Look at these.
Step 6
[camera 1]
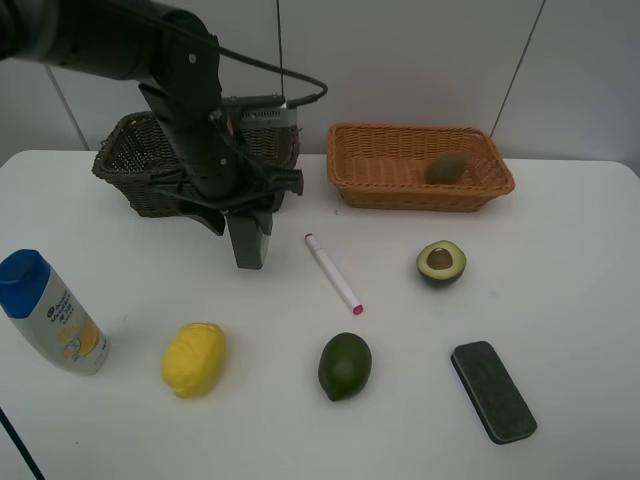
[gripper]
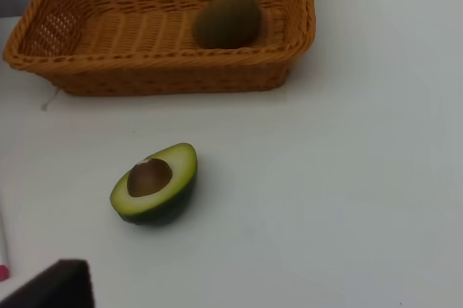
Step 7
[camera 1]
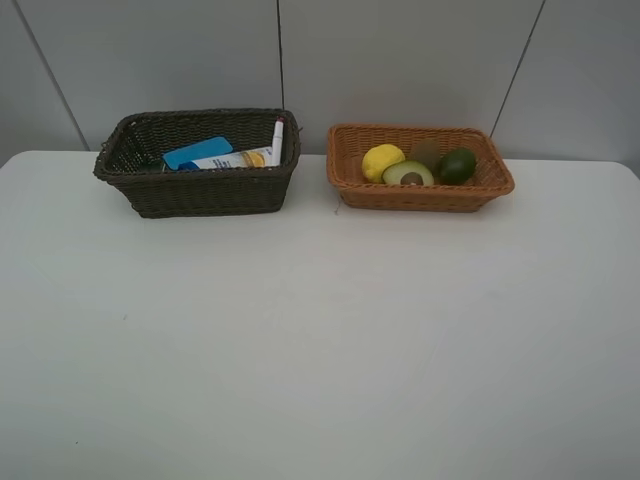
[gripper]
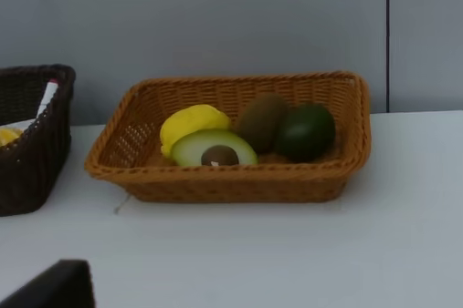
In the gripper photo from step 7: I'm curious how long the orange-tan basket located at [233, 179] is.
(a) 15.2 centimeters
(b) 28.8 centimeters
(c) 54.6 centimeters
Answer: b
